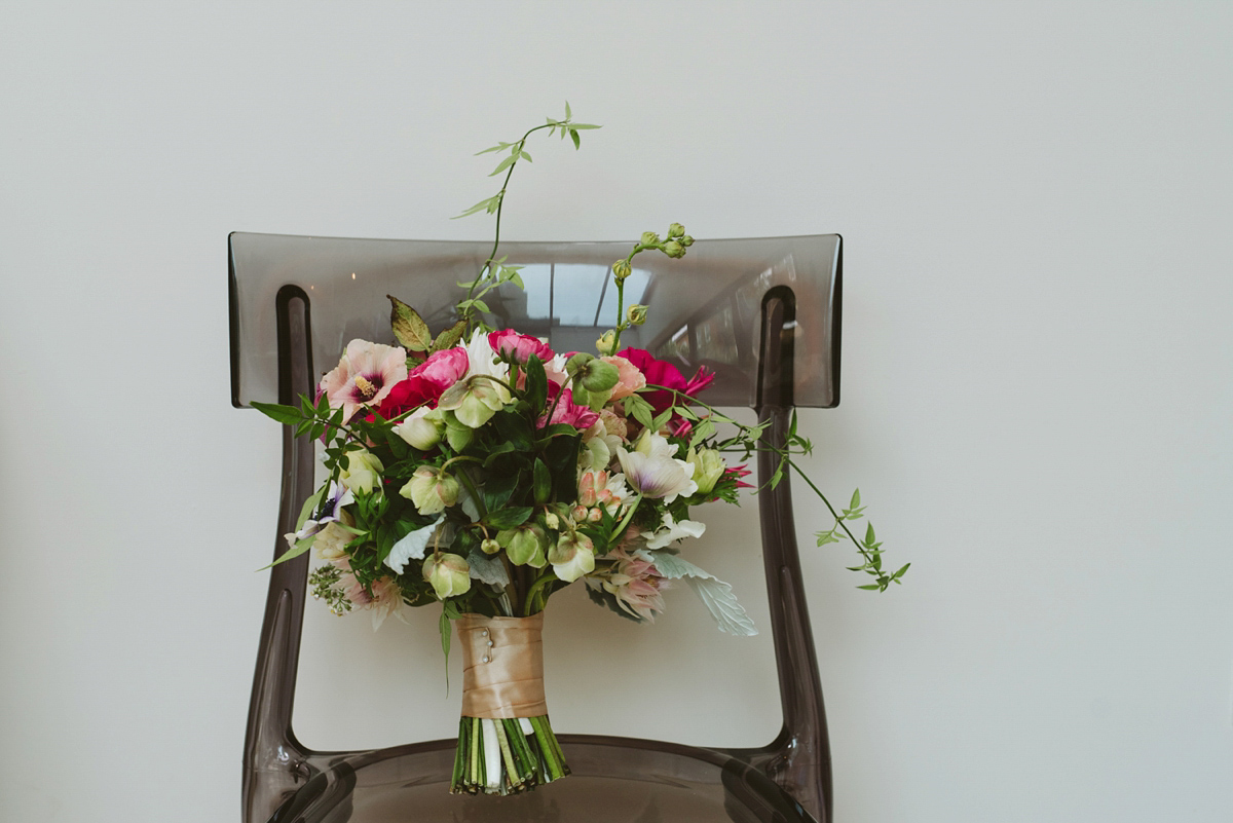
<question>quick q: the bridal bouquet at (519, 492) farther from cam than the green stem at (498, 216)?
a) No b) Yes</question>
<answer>a</answer>
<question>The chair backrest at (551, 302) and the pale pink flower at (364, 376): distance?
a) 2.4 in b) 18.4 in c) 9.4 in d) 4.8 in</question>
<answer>c</answer>
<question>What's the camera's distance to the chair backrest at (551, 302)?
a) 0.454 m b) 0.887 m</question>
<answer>b</answer>
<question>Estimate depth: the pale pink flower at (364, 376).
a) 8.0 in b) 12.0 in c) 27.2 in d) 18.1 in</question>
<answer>c</answer>
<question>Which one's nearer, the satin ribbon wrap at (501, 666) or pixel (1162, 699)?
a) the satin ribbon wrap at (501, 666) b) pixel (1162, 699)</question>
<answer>a</answer>
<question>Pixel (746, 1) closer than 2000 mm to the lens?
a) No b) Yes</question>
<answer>b</answer>
